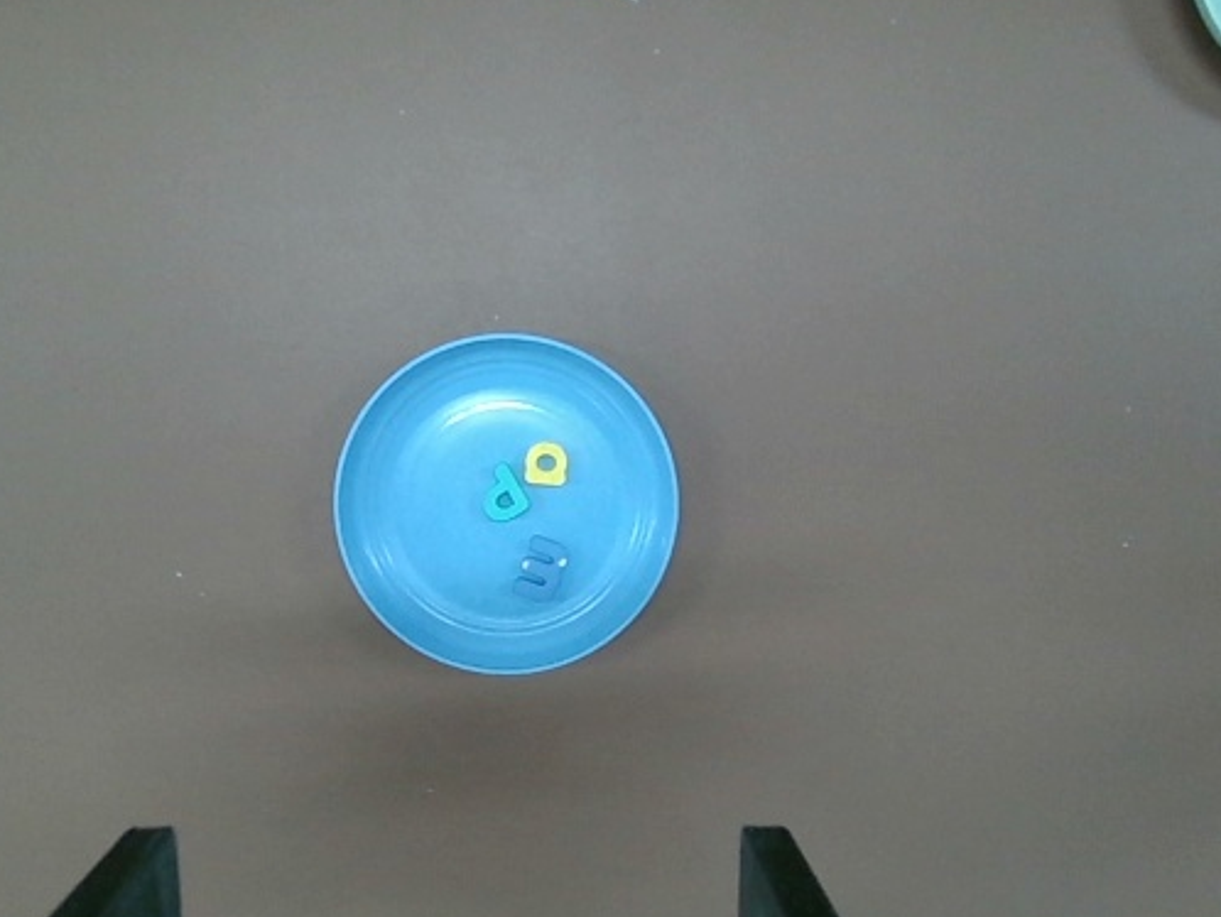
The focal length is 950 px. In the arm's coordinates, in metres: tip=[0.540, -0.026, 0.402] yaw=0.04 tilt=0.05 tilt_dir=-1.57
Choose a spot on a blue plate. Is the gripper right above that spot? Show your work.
Blue plate: at (506, 484)
Spot straight below the gripper: (506, 500)
Gap right in the image ≈ 0.000 m
Gap up in the image ≈ 0.009 m
Image right, in the arm's axes = (cos(yaw), sin(yaw)) = (cos(0.04), sin(0.04)) = (0.999, 0.040)
Image up, in the arm's axes = (-sin(yaw), cos(yaw)) = (-0.040, 0.999)
Move = gap right · image right + gap up · image up = 0.000 · (0.999, 0.040) + 0.009 · (-0.040, 0.999) = (0.000, 0.009) m
Goal = tip + move = (0.540, -0.026) + (0.000, 0.009) = (0.540, -0.017) m
Length of the move = √(0.000² + 0.009²) = 0.009 m
Lined up (within 0.02 m)? 0.009 < 0.02, so yes
